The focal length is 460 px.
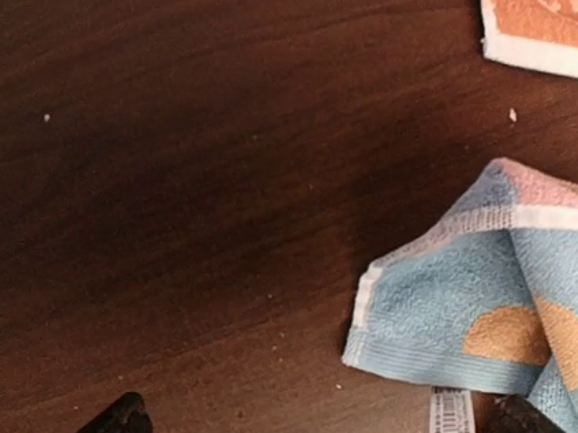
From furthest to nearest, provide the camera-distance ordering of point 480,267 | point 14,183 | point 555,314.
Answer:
point 14,183, point 480,267, point 555,314

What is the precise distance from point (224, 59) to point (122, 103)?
0.152ft

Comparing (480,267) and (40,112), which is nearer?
(480,267)

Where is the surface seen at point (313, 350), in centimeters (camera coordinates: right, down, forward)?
(0.9, 5.1, 17.0)

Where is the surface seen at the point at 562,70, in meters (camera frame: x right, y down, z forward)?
(0.119, -0.063, 0.169)

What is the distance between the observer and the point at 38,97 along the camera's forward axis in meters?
0.179

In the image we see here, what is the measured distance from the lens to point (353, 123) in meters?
0.176

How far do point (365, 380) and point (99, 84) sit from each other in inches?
6.39

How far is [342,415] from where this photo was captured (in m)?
0.169

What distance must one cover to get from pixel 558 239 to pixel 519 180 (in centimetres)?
2.2

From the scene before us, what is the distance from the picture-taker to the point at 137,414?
87 mm

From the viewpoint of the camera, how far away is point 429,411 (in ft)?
0.551

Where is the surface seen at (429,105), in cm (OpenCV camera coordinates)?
(5.7, -4.4, 17.6)

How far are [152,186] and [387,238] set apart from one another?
0.093 meters

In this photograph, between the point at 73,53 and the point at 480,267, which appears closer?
the point at 480,267

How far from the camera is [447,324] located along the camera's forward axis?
165mm

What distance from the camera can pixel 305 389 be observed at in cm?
17.0

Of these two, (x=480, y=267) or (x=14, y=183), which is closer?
(x=480, y=267)

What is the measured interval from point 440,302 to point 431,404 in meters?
0.044

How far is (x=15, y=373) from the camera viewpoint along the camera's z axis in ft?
0.563

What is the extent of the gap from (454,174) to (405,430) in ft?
0.345

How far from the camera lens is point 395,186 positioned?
6.84 inches

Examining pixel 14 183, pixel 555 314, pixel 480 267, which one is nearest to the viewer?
pixel 555 314
